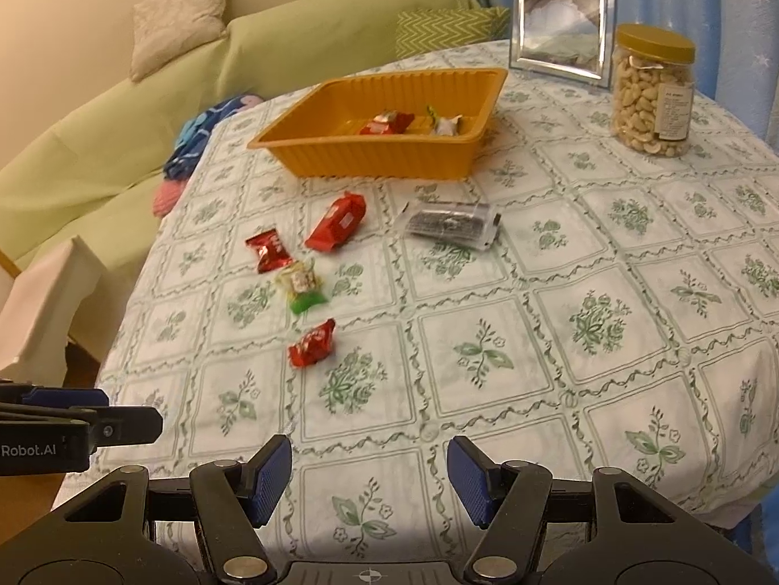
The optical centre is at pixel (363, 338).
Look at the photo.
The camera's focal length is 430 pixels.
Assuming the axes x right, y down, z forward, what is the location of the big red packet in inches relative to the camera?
(-1.2, -4.3, 14.6)

